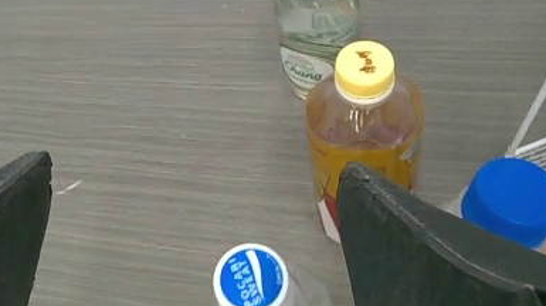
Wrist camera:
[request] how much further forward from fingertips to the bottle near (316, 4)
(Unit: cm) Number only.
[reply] 22.9
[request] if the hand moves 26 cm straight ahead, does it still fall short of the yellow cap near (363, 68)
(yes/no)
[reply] no
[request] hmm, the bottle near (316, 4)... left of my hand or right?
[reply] right
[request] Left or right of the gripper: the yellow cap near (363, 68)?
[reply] right
